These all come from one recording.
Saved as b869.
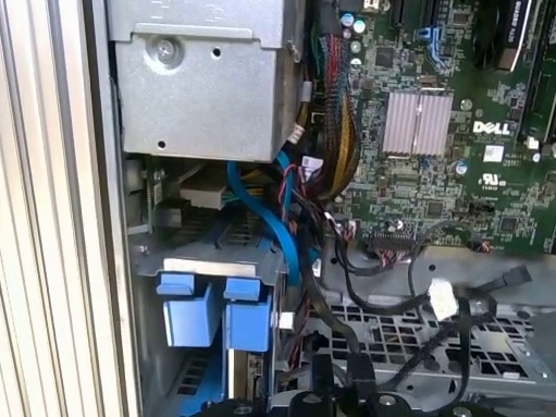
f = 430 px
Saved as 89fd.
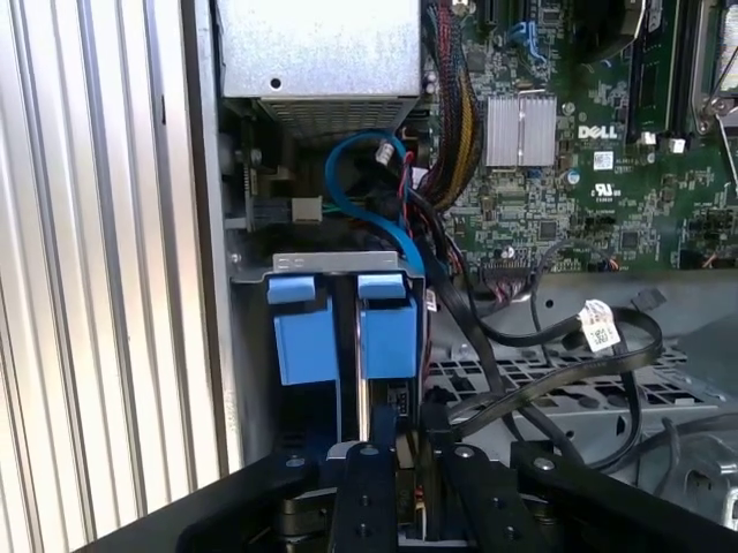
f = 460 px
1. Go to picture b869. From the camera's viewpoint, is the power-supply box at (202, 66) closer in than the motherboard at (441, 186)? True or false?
true
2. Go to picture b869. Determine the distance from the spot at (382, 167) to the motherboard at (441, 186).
47 millimeters
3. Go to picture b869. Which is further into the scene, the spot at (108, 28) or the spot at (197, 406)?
the spot at (197, 406)
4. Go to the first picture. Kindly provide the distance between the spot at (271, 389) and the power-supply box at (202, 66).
170 millimeters
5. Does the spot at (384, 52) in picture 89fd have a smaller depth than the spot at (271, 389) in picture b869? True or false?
true
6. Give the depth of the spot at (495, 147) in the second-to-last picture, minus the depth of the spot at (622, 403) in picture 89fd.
55 millimeters
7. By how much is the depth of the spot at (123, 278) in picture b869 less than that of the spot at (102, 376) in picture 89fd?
129 millimeters
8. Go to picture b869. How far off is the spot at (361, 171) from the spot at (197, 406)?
197 millimeters
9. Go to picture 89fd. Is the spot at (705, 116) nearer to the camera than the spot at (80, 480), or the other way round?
the spot at (705, 116)
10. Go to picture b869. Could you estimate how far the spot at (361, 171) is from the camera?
319 millimeters
